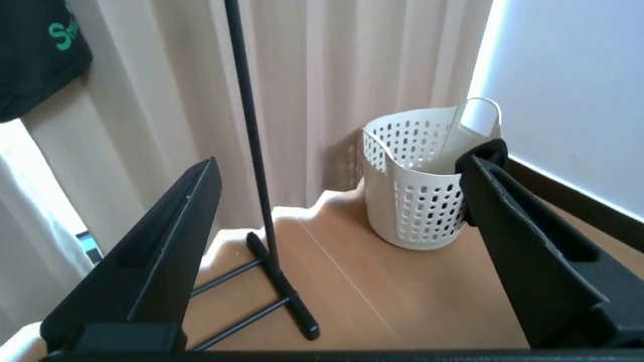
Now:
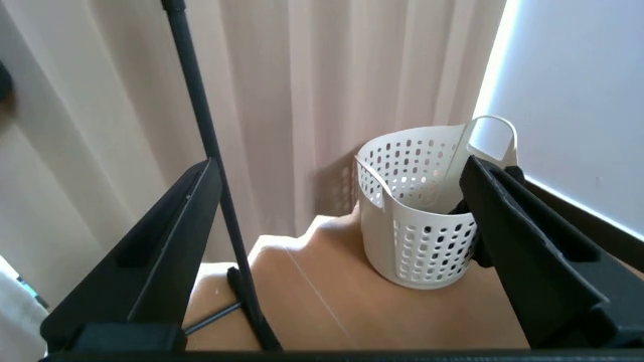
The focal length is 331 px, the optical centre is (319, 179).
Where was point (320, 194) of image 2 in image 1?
[328, 170]
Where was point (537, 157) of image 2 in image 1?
[523, 137]
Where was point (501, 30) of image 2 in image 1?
[489, 24]
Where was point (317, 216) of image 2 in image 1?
[325, 191]
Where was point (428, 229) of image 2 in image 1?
[424, 189]
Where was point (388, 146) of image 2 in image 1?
[389, 126]
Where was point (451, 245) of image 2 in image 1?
[444, 205]
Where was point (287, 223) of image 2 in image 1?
[299, 195]
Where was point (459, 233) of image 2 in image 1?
[451, 194]
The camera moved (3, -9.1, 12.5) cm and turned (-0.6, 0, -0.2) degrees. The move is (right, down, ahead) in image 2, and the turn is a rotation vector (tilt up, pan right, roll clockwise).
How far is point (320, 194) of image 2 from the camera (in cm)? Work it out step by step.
Match in image 1: (328, 170)
Lens distortion: small
With the camera's turn undone = (328, 170) rotated by (0.6, 0, 0.2) degrees = (328, 167)
Shift in y = 167 - 194 = -27 px
Pixels from centre = 167 - 179 = -12 px
Depth = (focal length × move down - pixels from centre × move ahead) / shift = (331 × (-9.1) - (-12) × 12.5) / (-27) = (-3012.1 - (-150)) / (-27) = -2862.1 / (-27) = 106.0 cm
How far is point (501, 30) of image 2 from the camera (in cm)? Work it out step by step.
Match in image 1: (489, 24)
Lens distortion: small
With the camera's turn undone = (489, 24) rotated by (0.6, 0, 0.2) degrees = (490, 20)
Shift in x = 490 - 501 = -11 px
Pixels from centre = 490 - 319 = 171 px
Depth = (focal length × move right - pixels from centre × move ahead) / shift = (331 × 3 - 171 × 12.5) / (-11) = (993 - 2137.5) / (-11) = -1144.5 / (-11) = 104.0 cm
